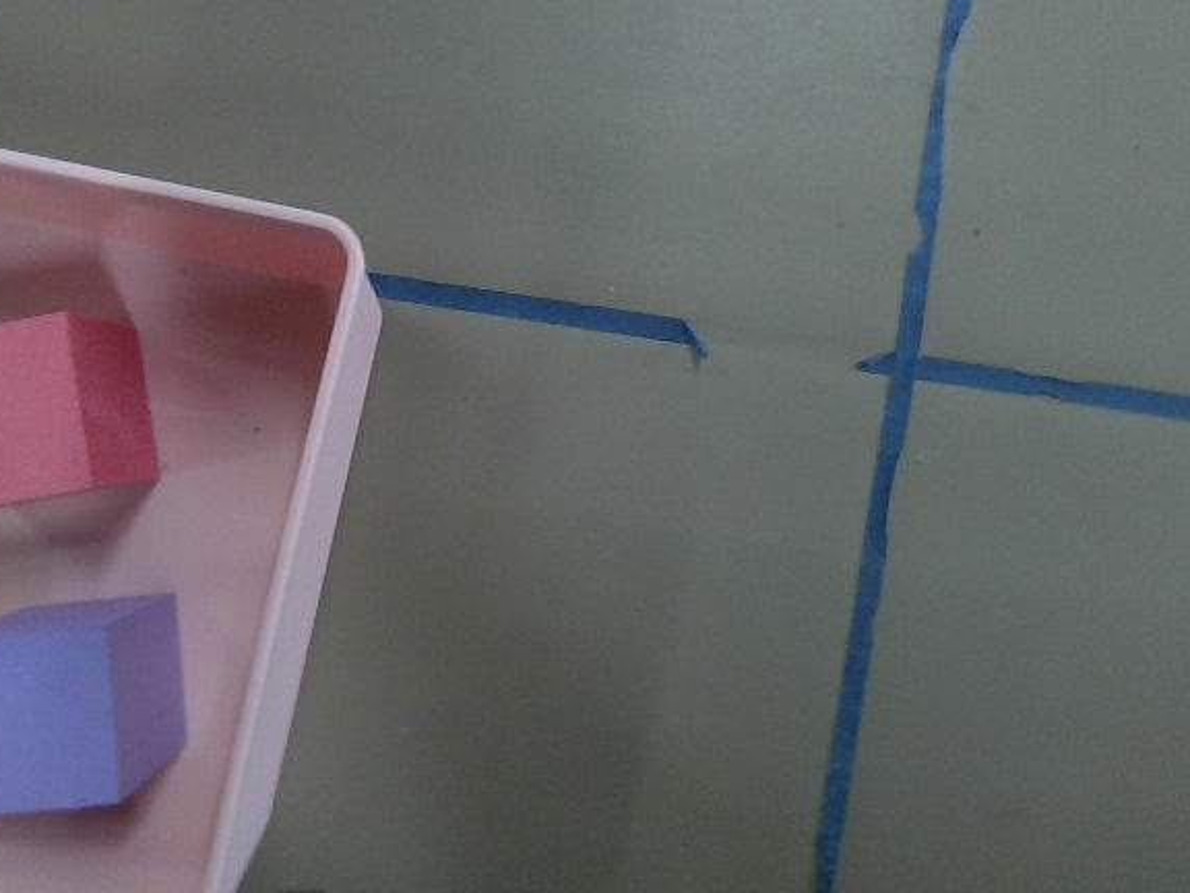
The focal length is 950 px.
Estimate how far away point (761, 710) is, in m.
0.38
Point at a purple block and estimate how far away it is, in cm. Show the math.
Location: (60, 712)
Endpoints: (51, 606), (69, 806)
Apparent size = √((69 - 51)² + (806 - 606)²) = 201 px
True size ≈ 7.4 cm
Depth = focal length · true size / apparent size = 950 · 7.4 / 201 = 35.0 cm
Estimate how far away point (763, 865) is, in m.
0.38
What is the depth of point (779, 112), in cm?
39.1
